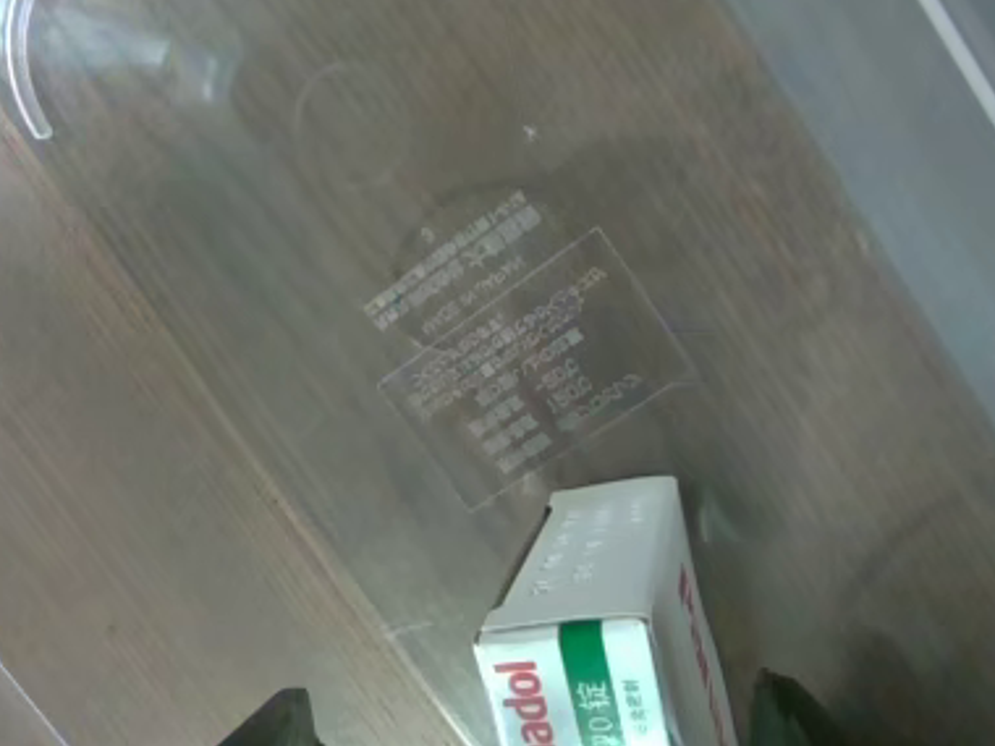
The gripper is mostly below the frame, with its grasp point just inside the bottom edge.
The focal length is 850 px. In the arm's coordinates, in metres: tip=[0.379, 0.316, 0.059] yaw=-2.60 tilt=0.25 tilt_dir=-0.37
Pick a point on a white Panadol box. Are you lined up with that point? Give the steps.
White Panadol box: at (595, 650)
Spot straight below the gripper: (508, 692)
Gap right in the picture ≈ 0.010 m
Gap up in the picture ≈ 0.007 m
Picture right, in the arm's axes = (cos(yaw), sin(yaw)) = (cos(-2.60), sin(-2.60)) = (-0.857, -0.516)
Picture up, in the arm's axes = (-sin(yaw), cos(yaw)) = (0.516, -0.857)
Move = gap right × picture right + gap up × picture up = 0.010 × (-0.857, -0.516) + 0.007 × (0.516, -0.857) = (-0.005, -0.011) m
New position = tip + move = (0.379, 0.316) + (-0.005, -0.011) = (0.374, 0.305) m
Length of the move = √((-0.005)² + (-0.011)²) = 0.012 m
Lined up (within 0.02 m)? 0.012 < 0.02, so yes
